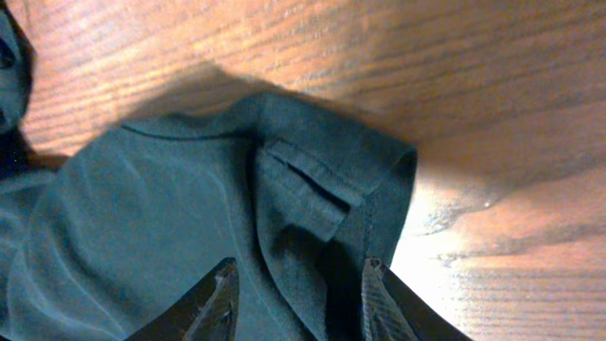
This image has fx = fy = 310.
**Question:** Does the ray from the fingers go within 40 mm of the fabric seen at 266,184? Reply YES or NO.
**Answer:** YES

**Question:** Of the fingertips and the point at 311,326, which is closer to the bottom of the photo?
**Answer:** the point at 311,326

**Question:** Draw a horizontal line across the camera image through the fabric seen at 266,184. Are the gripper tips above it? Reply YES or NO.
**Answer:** NO

